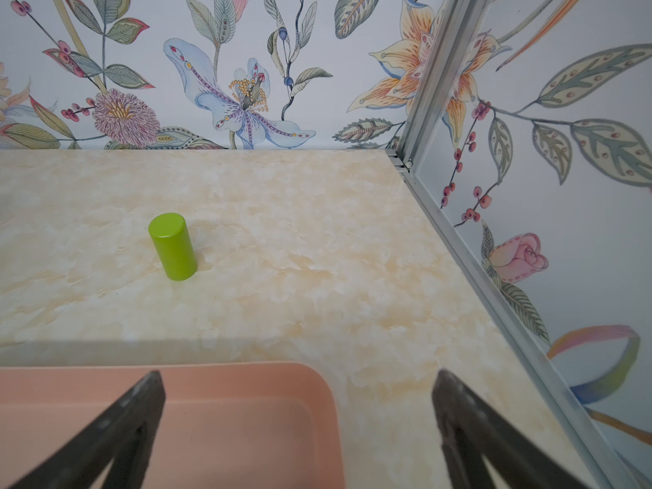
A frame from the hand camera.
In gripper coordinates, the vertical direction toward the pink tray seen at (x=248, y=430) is down.
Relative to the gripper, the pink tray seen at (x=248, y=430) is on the left.
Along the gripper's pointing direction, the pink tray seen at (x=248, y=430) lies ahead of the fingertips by 4.8 cm.
